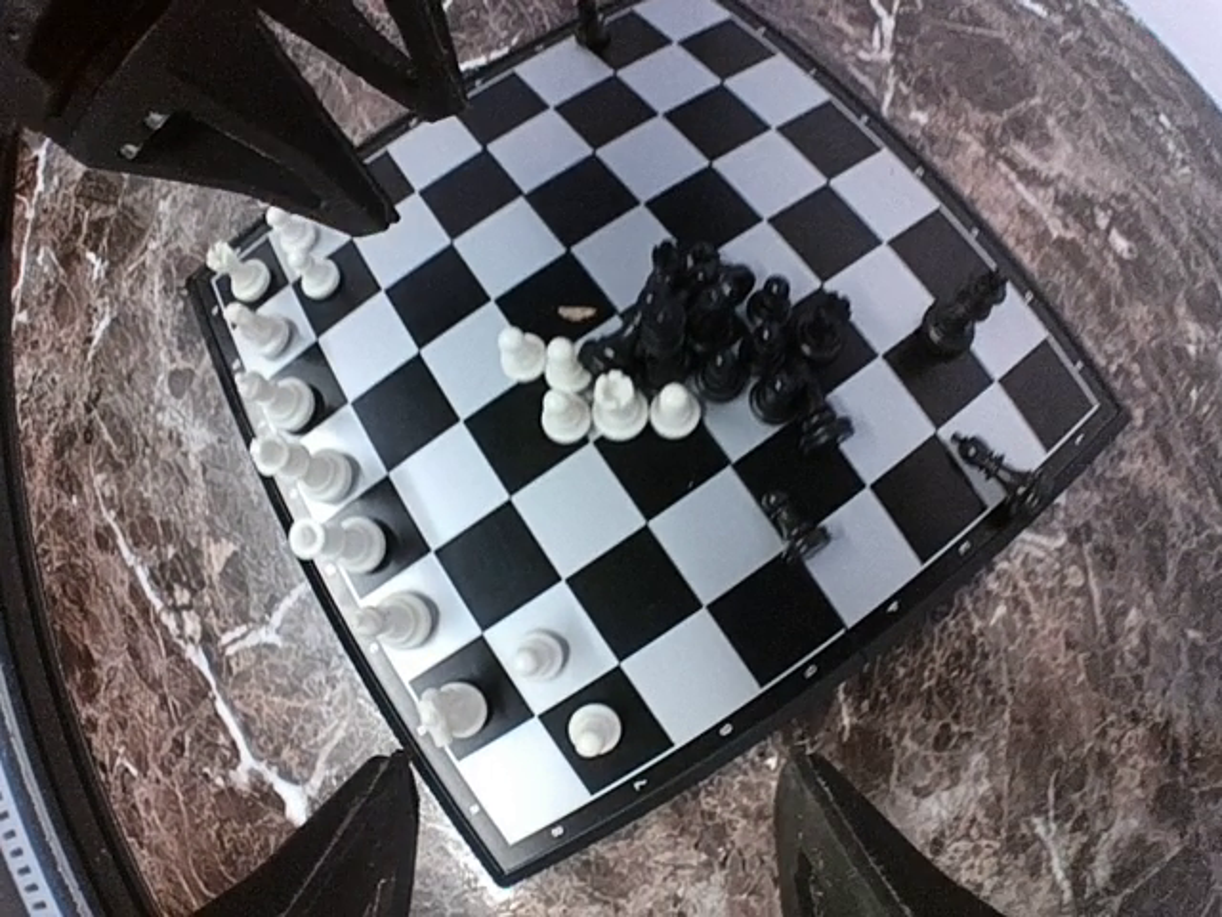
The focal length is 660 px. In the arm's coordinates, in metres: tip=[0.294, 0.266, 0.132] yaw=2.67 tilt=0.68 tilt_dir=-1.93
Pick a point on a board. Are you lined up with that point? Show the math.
Board: at (701, 132)
Where the gripper would land if lowered straight down: (629, 701)
Offset right in the picture ~ 0.033 m
Offset up in the picture ~ 0.204 m
Picture right, in the arm's axes = (cos(yaw), sin(yaw)) = (cos(2.67), sin(2.67)) = (-0.891, 0.454)
Picture up, in the arm's axes = (-sin(yaw), cos(yaw)) = (-0.454, -0.891)
Move = offset right * picture right + offset up * picture up = 0.033 * (-0.891, 0.454) + 0.204 * (-0.454, -0.891) = (-0.122, -0.167) m
New position = tip + move = (0.294, 0.266) + (-0.122, -0.167) = (0.172, 0.099) m
Length of the move = sqrt((-0.122)**2 + (-0.167)**2) = 0.207 m
Lined up (within 0.02 m)? 0.207 >= 0.02, so no
